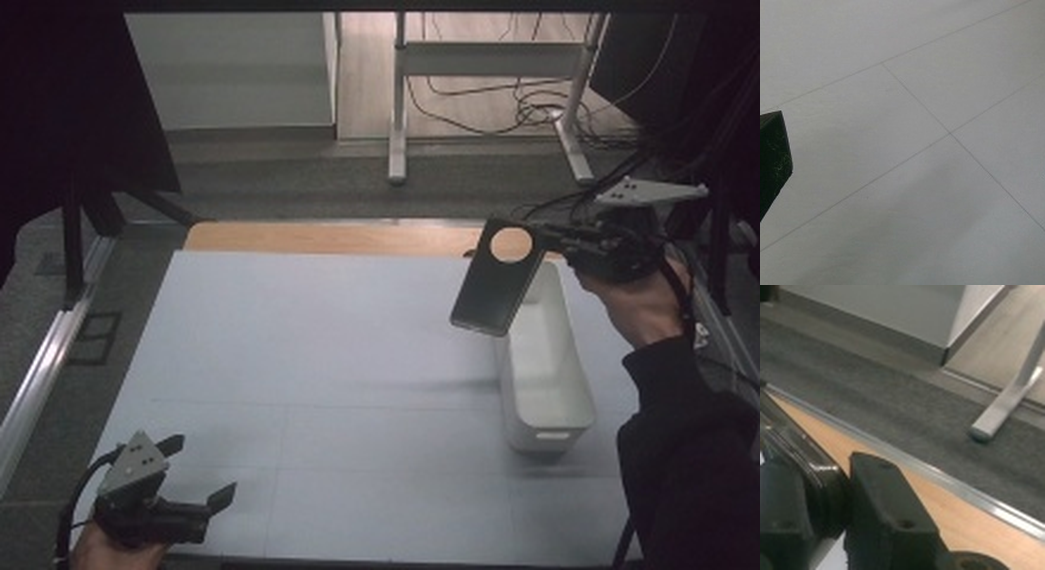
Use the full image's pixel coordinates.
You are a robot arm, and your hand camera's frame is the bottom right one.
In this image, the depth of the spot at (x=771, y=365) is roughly 1.67 m.
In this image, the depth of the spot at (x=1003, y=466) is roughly 1.52 m.
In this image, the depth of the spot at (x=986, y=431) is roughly 1.56 m.
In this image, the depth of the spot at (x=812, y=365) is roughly 1.72 m.
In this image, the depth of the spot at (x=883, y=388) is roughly 1.70 m.
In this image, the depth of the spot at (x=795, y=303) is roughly 1.97 m.
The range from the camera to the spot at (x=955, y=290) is 1.70 m.
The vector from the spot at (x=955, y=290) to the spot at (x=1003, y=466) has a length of 0.61 m.
